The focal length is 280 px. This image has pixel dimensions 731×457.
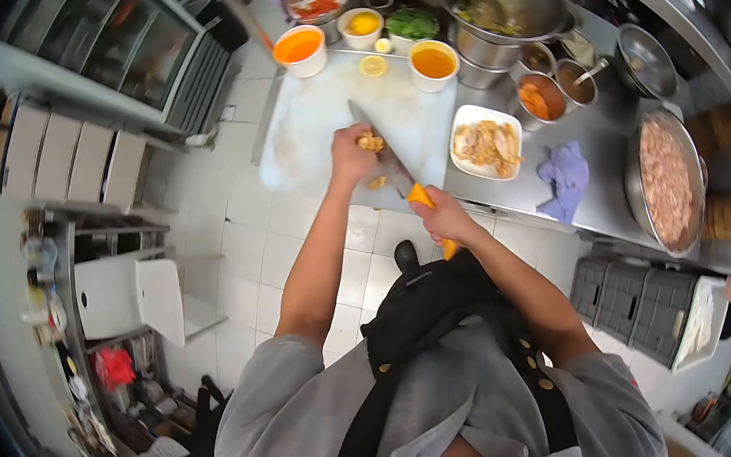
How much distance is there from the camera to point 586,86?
0.448 meters

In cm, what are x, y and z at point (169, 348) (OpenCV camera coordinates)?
(-141.3, 85.5, 150.7)

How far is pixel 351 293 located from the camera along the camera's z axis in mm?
1400

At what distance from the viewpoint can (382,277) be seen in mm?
1420

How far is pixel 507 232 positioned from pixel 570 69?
989mm

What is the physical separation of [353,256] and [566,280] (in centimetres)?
118.9

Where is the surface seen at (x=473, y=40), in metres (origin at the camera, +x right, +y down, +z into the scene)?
(0.204, -0.364, 0.423)

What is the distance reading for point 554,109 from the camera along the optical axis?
1.602 ft

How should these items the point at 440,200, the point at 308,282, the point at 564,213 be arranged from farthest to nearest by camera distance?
the point at 564,213 → the point at 440,200 → the point at 308,282

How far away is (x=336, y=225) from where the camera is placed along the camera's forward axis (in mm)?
426

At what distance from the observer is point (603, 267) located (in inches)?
40.72

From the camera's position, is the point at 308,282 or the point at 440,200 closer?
the point at 308,282

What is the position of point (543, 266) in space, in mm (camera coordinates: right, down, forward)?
(964, 210, 1300)

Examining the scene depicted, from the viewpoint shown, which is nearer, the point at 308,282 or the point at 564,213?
the point at 308,282

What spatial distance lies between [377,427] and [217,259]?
5.248ft

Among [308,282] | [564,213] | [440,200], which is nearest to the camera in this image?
[308,282]

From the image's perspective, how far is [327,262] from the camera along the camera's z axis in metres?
0.411

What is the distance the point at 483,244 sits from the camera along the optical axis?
0.404 metres

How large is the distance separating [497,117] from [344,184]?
362 mm

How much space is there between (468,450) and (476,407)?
44 millimetres

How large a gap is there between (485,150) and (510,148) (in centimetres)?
5.3

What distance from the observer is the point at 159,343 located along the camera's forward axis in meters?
1.454
